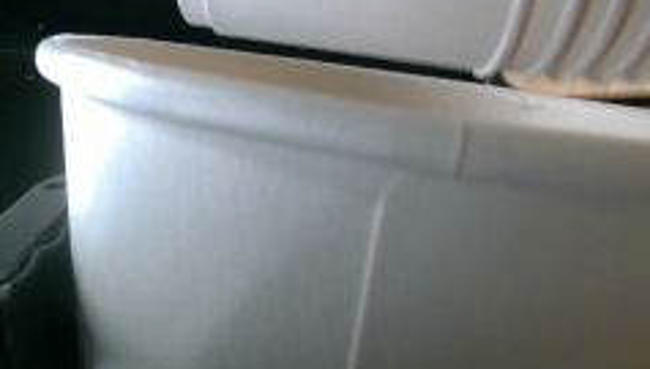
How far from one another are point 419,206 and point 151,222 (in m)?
0.026

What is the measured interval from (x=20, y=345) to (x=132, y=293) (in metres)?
0.016

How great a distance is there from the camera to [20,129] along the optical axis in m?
1.746

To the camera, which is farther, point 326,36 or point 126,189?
point 326,36

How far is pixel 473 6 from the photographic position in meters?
0.180

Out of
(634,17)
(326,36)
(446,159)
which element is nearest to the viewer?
(446,159)

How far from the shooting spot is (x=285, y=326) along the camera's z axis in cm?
5.6

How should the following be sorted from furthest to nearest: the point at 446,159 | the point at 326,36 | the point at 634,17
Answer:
the point at 326,36 → the point at 634,17 → the point at 446,159

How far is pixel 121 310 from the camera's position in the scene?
6.3 cm

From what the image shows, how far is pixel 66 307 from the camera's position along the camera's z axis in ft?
0.243

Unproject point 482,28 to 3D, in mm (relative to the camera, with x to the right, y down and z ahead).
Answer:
(49, -49, 185)

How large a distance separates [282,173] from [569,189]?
0.024 m

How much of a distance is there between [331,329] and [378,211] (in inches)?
0.49

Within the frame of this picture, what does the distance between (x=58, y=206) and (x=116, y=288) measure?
23mm

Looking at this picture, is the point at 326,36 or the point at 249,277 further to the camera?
the point at 326,36

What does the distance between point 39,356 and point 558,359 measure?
2.25 inches

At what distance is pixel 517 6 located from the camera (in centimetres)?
17.6

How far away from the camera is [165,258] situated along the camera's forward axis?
0.058 meters

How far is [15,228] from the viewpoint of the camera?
0.073 meters

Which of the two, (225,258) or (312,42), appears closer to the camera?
(225,258)

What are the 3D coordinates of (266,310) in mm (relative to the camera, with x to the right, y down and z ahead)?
(-5, 12, 55)

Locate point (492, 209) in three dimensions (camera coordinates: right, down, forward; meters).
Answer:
(0.014, 0.002, 0.051)

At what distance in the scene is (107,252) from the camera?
6.2 cm
